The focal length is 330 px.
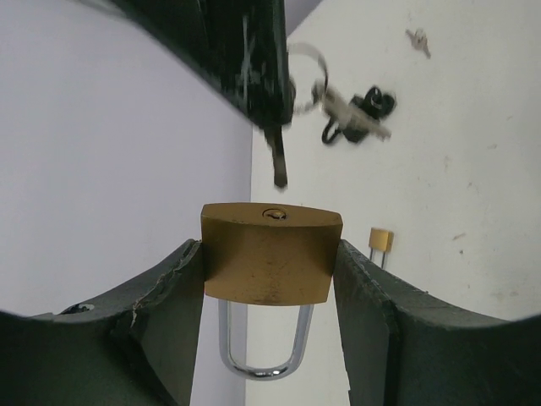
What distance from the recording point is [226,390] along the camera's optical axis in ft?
2.220

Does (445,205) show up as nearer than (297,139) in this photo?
Yes

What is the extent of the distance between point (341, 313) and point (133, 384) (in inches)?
3.13

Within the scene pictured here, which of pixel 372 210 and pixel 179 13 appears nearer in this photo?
pixel 179 13

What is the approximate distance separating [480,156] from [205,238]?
331mm

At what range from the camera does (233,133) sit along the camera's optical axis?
0.818 m

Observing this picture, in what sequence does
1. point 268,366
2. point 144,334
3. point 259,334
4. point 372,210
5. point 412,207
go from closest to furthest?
1. point 144,334
2. point 412,207
3. point 372,210
4. point 268,366
5. point 259,334

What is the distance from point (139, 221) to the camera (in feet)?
2.173

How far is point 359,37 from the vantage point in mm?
532

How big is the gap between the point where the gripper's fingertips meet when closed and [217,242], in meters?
0.027

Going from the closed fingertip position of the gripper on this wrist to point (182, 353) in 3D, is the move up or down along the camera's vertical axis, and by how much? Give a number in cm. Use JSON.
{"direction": "down", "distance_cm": 2.7}

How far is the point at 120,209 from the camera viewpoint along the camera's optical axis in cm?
64.8

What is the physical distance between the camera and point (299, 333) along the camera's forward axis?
0.558 feet

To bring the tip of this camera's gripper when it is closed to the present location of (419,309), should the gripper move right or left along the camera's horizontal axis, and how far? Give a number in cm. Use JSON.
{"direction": "right", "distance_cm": 3.3}

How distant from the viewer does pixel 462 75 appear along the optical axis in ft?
1.227

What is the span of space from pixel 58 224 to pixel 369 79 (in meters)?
0.583

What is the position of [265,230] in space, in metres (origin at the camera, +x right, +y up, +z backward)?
(-0.002, -0.009, -0.127)

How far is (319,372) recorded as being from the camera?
50.0 cm

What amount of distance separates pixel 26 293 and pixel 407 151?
0.633m

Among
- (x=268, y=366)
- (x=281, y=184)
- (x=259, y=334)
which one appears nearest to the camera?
(x=281, y=184)

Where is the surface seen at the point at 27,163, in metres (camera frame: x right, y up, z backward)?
(-0.434, 0.076, -0.584)

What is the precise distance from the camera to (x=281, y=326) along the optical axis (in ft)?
1.968

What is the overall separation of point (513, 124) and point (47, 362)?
39.9 centimetres

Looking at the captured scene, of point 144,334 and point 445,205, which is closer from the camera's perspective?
point 144,334

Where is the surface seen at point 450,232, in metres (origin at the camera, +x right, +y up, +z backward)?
(0.197, -0.028, -0.360)

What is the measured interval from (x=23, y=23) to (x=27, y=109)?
17.4 cm

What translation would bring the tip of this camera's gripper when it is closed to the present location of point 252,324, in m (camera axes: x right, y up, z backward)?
(-0.039, -0.226, -0.537)
